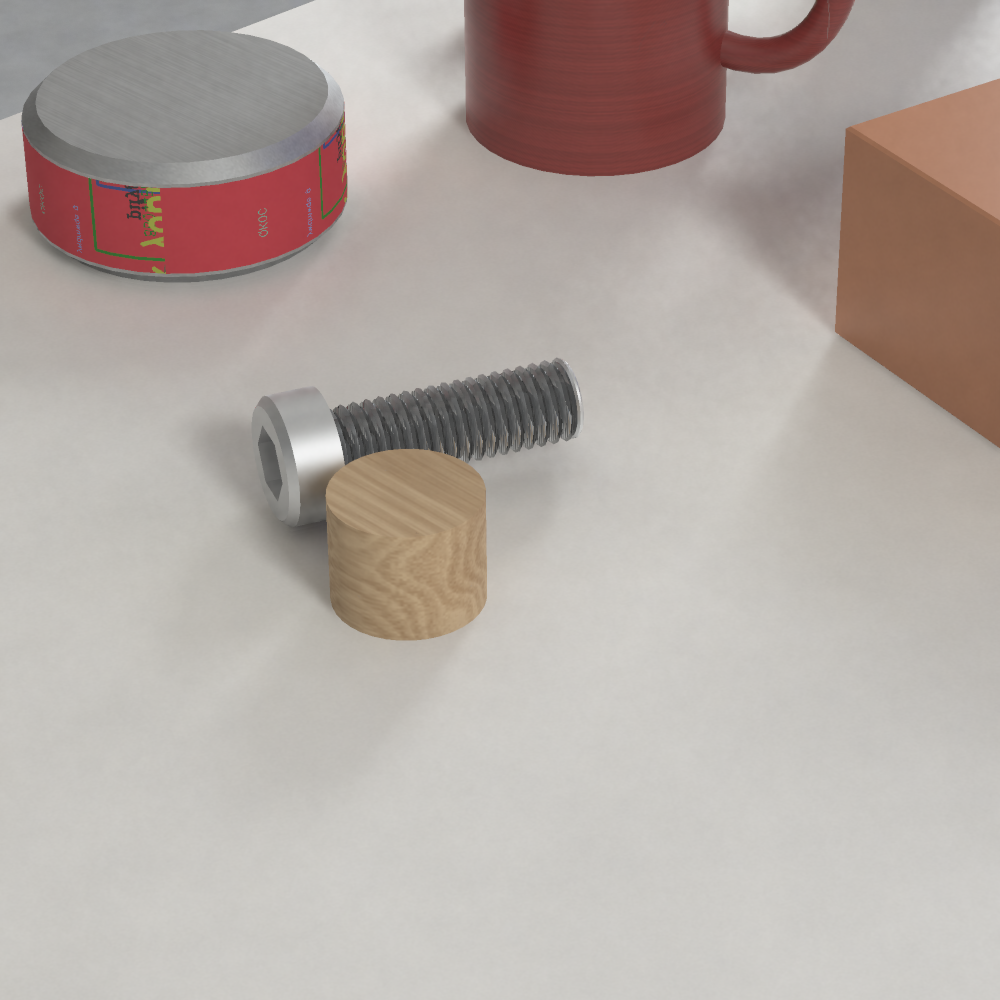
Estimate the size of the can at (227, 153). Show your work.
True size ≈ 8.4 cm
Edges: (25, 162), (345, 149)
Size in the image = √((345 − 25)² + (162 − 149)²) = 320 px
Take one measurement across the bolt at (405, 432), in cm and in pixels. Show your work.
True size ≈ 7.7 cm
Edges: (257, 466), (580, 393)
Size in the image = √((580 − 257)² + (466 − 393)²) = 331 px
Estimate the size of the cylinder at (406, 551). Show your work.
True size ≈ 4.4 cm
Edges: (404, 449), (408, 640)
Size in the image = √((408 − 404)² + (640 − 449)²) = 191 px
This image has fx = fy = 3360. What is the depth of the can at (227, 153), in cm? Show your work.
Depth = focal length × true size / size in the image = 3360 × 8.4 / 320 = 88.2 cm
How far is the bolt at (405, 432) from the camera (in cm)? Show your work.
Depth = focal length × true size / size in the image = 3360 × 7.7 / 331 = 78.2 cm
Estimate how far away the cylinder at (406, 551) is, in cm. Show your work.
Depth = focal length × true size / size in the image = 3360 × 4.4 / 191 = 77.4 cm
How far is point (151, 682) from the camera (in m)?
0.73
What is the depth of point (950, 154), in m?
0.80
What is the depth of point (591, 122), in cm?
91.0
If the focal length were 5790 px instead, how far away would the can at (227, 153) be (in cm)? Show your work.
Depth = focal length × true size / size in the image = 5790 × 8.4 / 320 = 152.0 cm
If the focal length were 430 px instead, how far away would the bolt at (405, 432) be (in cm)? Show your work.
Depth = focal length × true size / size in the image = 430 × 7.7 / 331 = 10.0 cm
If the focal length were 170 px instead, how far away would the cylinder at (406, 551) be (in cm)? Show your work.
Depth = focal length × true size / size in the image = 170 × 4.4 / 191 = 3.9 cm
